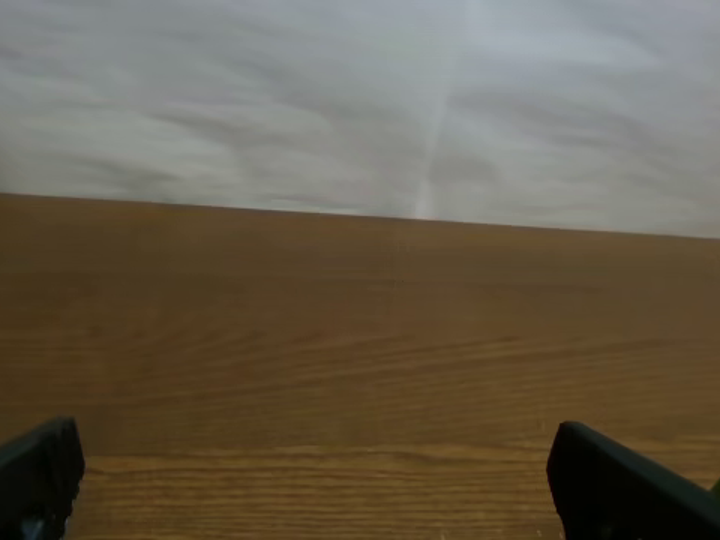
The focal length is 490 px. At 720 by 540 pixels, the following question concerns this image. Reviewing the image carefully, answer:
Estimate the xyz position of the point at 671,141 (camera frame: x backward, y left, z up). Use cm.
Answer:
(-71.5, -42.6, 17.7)

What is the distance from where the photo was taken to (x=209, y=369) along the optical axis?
13.83 inches

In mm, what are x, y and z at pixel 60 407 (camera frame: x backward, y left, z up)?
(-295, 194, -89)

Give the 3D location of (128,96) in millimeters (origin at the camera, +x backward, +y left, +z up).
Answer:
(-528, 264, 198)

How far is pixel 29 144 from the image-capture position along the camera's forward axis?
0.525 metres

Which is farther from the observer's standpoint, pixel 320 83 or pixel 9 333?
pixel 320 83

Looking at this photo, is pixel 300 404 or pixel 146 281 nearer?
pixel 300 404

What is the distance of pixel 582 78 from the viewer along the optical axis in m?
0.640

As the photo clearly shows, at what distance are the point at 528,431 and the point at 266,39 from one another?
469mm

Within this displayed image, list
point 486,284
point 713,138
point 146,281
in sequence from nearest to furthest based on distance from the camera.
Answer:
point 146,281 → point 486,284 → point 713,138

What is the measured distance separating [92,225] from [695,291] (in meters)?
0.705

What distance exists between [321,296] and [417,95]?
296mm

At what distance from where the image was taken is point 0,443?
0.264m

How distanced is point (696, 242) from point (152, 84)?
79.5 cm

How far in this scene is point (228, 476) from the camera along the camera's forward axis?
0.279 m

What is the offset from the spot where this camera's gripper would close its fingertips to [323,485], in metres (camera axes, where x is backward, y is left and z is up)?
(-0.191, 0.012, -0.092)

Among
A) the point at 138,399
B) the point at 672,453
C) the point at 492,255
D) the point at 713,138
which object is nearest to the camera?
the point at 138,399

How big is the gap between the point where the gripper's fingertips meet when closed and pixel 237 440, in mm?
228

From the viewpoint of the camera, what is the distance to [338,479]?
0.292m

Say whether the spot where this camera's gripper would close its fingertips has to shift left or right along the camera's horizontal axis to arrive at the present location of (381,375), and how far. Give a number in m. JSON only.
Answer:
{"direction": "right", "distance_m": 0.026}

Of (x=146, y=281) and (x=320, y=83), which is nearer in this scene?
(x=146, y=281)

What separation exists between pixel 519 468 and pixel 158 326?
11.25 inches

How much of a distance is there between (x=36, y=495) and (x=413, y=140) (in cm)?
60.1

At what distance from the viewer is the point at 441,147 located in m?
0.644

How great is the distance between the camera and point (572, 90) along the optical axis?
64.5 cm

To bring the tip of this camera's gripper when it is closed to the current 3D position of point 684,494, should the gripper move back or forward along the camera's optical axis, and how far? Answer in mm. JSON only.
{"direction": "back", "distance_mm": 24}

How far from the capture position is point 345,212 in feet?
2.161
